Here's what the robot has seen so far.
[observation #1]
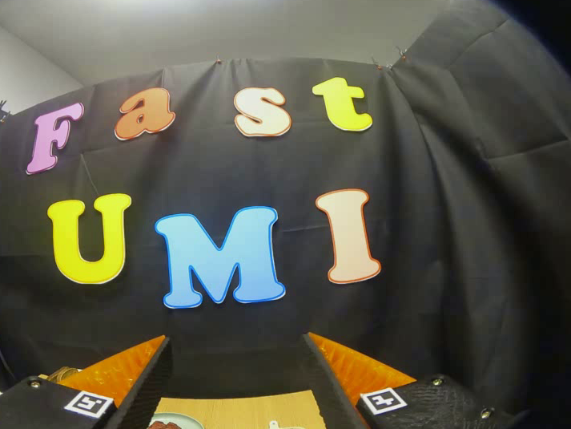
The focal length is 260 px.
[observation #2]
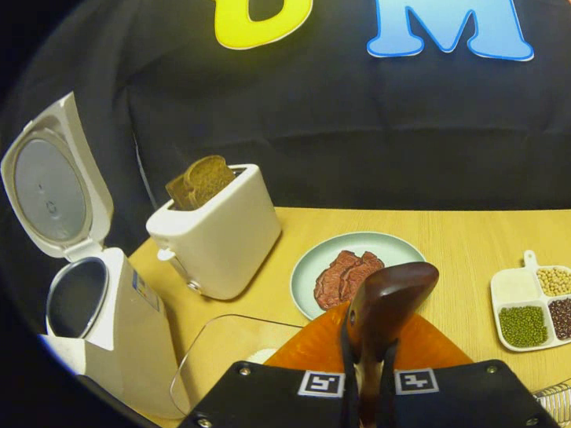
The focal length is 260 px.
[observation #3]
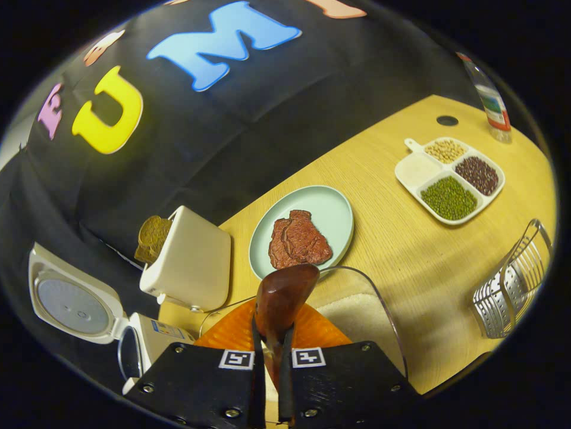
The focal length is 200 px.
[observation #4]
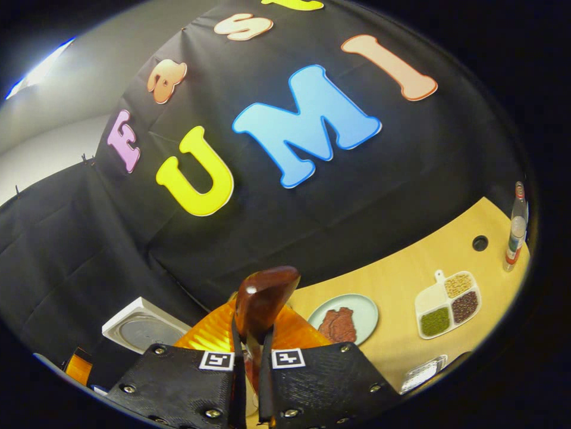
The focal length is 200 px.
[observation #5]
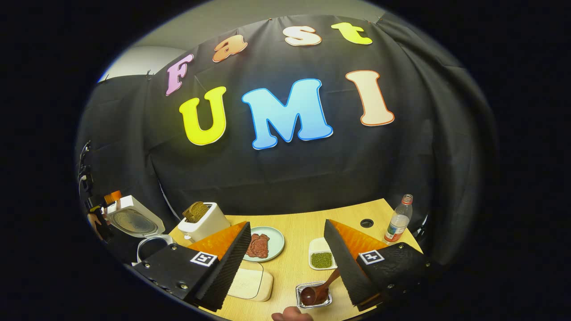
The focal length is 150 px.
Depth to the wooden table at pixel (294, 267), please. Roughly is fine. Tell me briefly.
The wooden table at pixel (294, 267) sits about 33 cm away.
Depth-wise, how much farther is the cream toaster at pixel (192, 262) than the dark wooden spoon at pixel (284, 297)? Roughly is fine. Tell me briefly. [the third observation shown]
By about 23 cm.
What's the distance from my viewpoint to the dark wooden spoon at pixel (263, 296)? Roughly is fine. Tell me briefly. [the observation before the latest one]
8 cm.
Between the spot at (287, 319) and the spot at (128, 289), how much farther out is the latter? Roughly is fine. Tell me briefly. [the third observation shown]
Just about 56 cm.
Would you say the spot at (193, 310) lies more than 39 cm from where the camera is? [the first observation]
Yes.
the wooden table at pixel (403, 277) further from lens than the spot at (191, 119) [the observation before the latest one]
No.
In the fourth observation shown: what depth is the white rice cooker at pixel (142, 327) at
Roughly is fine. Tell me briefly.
Approximately 29 cm.
